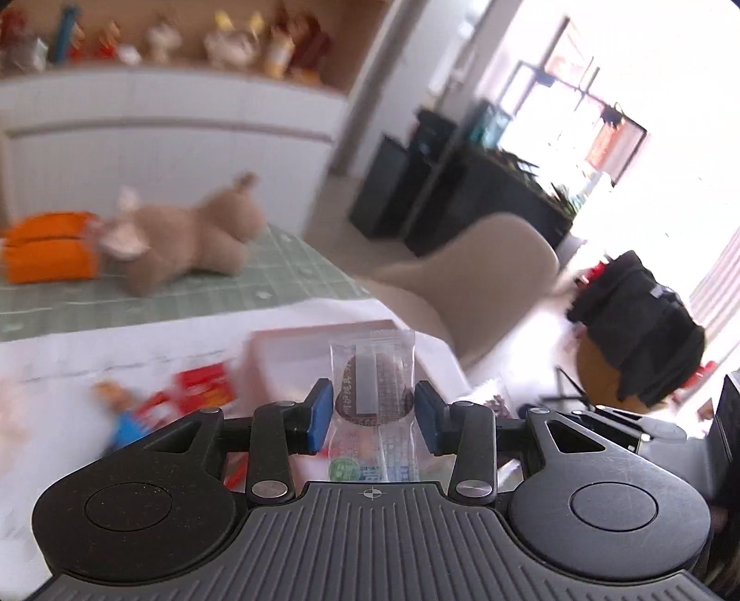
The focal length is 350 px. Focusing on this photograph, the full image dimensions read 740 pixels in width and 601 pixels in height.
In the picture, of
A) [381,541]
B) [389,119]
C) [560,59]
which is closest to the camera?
[381,541]

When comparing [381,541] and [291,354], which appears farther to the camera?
[291,354]

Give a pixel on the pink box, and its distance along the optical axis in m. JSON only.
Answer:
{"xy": [296, 347], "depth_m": 0.415}

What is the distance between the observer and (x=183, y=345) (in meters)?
0.385

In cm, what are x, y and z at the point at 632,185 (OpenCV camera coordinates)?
(181.2, -82.5, 175.6)

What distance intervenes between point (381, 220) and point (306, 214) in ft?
3.036

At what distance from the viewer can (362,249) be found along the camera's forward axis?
2.312 m

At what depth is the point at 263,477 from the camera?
0.210ft

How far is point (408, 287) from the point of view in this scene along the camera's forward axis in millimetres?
1298

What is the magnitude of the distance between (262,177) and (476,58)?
5.542 feet

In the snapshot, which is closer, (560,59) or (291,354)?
(291,354)

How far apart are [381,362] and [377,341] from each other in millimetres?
11

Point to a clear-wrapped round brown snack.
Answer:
(373,393)

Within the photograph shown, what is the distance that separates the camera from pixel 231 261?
482 millimetres

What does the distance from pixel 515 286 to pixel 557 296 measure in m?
2.603

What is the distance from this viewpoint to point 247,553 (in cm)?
4.2

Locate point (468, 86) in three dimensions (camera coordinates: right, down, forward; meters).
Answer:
(0.666, -1.470, 1.923)

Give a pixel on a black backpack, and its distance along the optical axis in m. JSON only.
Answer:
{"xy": [638, 324], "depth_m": 1.182}

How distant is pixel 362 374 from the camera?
145mm

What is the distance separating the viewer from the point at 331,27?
117.1 cm
